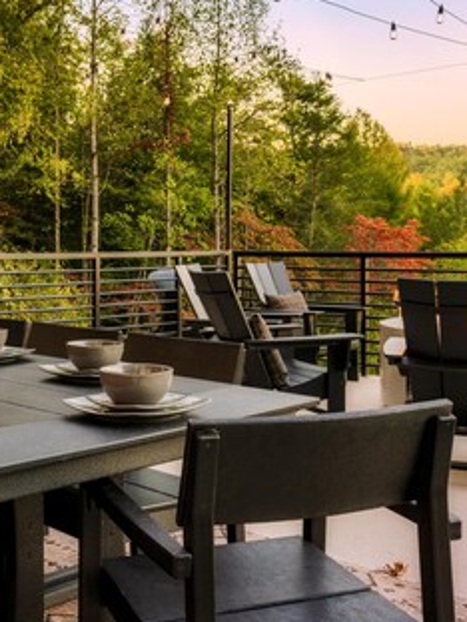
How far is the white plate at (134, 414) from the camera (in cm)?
166.2
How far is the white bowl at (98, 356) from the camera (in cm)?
217.2
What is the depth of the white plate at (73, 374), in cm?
214.5
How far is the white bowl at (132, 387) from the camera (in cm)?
167.4
